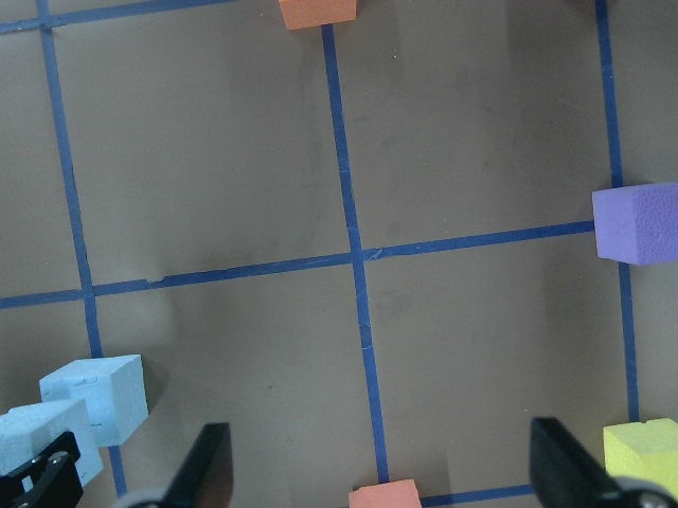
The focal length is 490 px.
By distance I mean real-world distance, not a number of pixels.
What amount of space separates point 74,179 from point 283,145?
18.8cm

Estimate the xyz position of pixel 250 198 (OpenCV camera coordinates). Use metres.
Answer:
(-0.081, -0.050, 0.438)

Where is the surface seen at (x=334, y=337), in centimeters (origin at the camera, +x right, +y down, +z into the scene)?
(-0.6, 7.6, 44.9)

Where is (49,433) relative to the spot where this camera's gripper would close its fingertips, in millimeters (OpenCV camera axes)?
(-208, 63, 170)

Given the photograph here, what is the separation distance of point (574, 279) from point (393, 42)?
265mm

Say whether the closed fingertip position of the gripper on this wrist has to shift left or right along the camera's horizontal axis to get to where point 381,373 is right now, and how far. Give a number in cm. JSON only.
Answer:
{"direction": "right", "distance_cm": 2.6}

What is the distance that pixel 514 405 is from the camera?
0.454 metres

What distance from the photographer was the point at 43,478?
0.293 meters

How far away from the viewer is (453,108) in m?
0.431

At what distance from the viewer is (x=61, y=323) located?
1.473ft

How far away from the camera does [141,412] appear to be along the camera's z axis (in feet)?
1.435

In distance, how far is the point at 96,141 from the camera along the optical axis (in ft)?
1.423

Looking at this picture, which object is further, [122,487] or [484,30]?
[122,487]

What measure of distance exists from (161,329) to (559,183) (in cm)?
38.1

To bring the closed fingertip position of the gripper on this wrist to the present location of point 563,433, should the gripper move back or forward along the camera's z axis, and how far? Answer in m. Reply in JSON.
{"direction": "back", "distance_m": 0.029}

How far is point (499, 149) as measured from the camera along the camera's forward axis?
434mm

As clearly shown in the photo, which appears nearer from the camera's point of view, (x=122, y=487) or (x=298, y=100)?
(x=298, y=100)

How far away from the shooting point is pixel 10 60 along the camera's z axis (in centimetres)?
42.8

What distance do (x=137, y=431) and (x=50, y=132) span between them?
28.1 centimetres

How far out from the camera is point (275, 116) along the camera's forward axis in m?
0.431

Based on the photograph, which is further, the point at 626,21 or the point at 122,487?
the point at 122,487

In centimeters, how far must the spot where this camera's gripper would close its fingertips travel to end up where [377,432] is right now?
31.6

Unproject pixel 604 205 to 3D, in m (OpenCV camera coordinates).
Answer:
(0.223, -0.041, 0.418)

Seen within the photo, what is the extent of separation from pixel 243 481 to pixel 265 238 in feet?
0.751

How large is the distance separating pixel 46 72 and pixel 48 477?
0.333m
